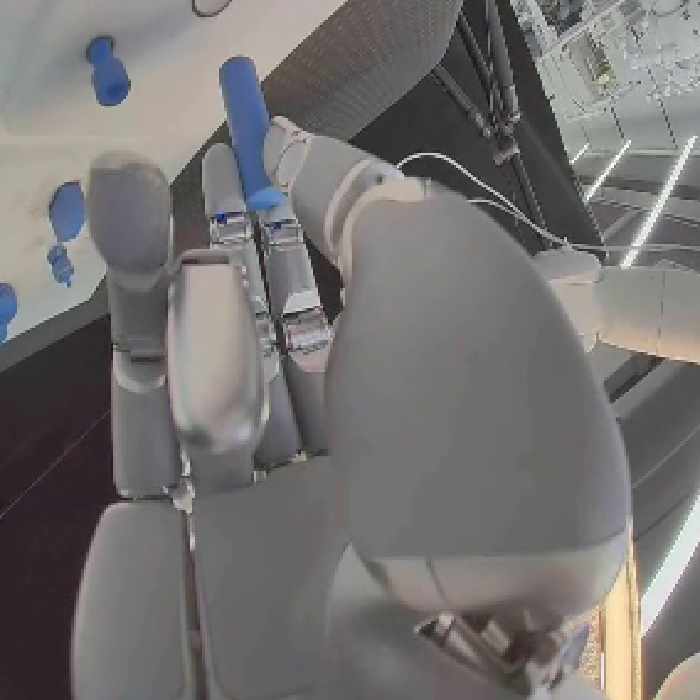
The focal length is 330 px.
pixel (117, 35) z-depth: 8.0 centimetres
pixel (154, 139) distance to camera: 16.1 centimetres
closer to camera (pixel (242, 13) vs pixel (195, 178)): Pixel (242, 13)
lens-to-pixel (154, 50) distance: 10.0 centimetres
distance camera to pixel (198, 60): 12.8 centimetres
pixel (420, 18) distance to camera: 25.8 centimetres
